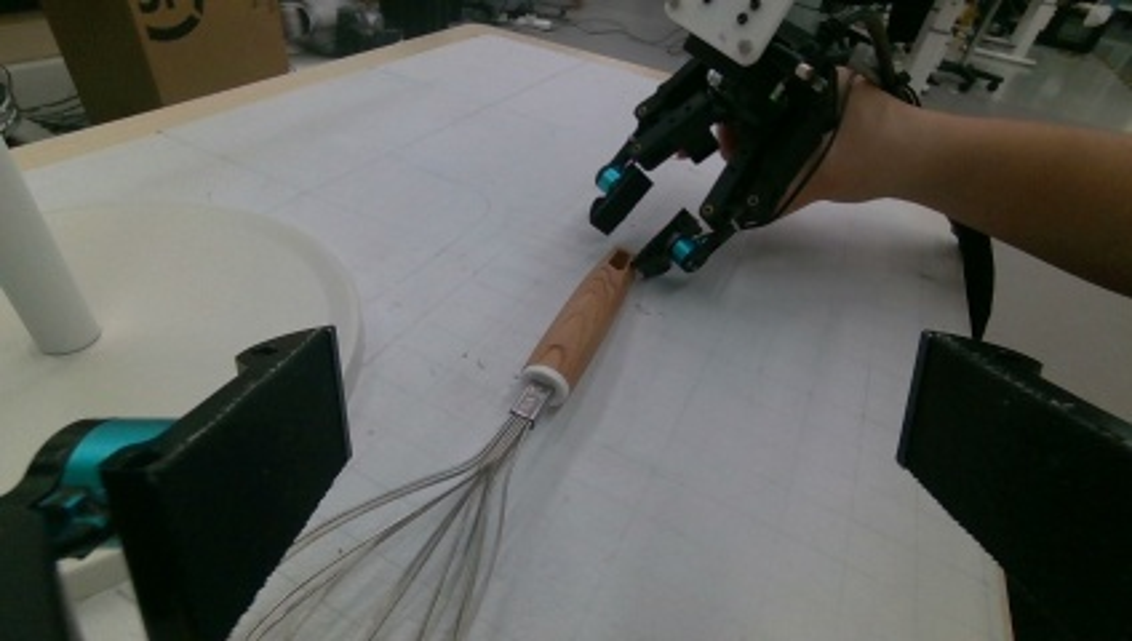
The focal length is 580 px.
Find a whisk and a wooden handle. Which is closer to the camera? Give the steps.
Whisk: pixel (425, 607), depth: about 17.1 cm
Wooden handle: pixel (567, 345), depth: about 23.9 cm
Compare the depths: 17.1 < 23.9
Closer: whisk
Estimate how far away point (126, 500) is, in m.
0.053
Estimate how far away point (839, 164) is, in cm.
30.8
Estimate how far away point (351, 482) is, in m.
0.199
